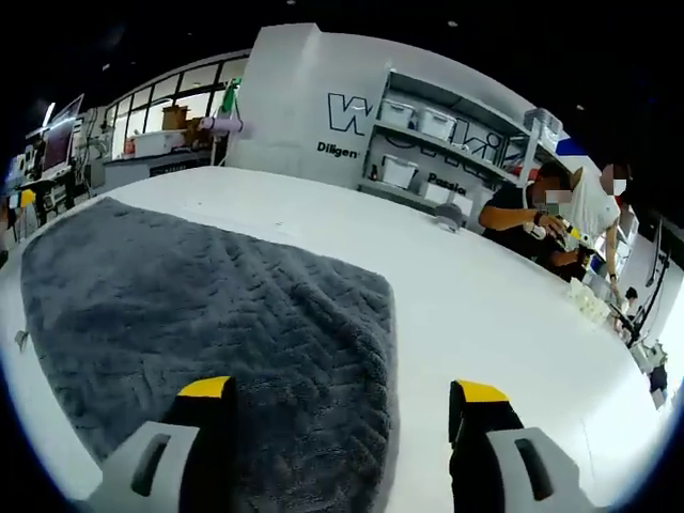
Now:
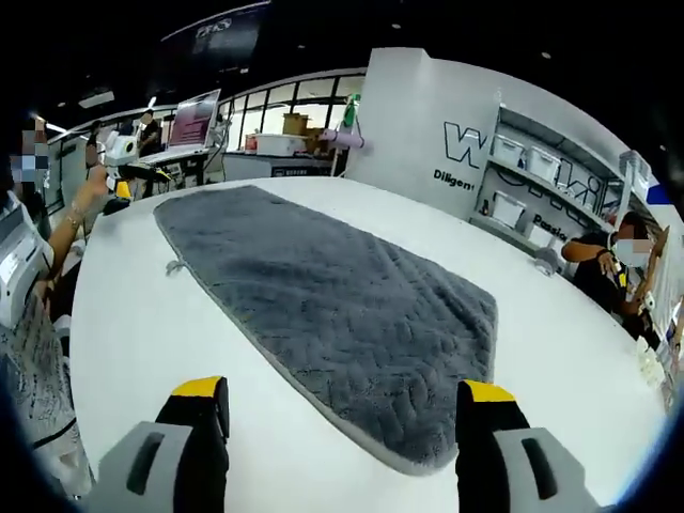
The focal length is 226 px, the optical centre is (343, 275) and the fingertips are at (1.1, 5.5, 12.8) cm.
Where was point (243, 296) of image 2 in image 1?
[57, 372]
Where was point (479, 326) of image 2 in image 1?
[361, 341]
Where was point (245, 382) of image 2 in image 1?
out of view
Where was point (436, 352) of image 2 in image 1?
[290, 414]
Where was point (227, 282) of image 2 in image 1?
[48, 353]
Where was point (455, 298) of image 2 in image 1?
[320, 300]
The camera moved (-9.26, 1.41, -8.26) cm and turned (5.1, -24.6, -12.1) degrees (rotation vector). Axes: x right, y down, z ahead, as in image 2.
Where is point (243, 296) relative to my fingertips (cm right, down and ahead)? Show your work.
Match in image 1: (57, 372)
Lens distortion: too large to triangulate
Estimated depth ≈ 21.4 cm
Right of the camera ≈ -10.2 cm
Down from the camera ≈ 2.1 cm
Offset = (right, down, depth) − fingertips = (-10.2, 2.1, 21.4) − (1.1, 5.5, 12.8) = (-11.3, -3.4, 8.6) cm
Between the fingers? no
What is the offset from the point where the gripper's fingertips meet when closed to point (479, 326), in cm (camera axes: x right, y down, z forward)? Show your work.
Match in image 1: (361, 341)
Lens distortion: too large to triangulate
Estimated depth ≈ 23.1 cm
Right of the camera ≈ 16.4 cm
Down from the camera ≈ 6.1 cm
Offset = (right, down, depth) − fingertips = (16.4, 6.1, 23.1) − (1.1, 5.5, 12.8) = (15.3, 0.6, 10.3) cm
Between the fingers? no
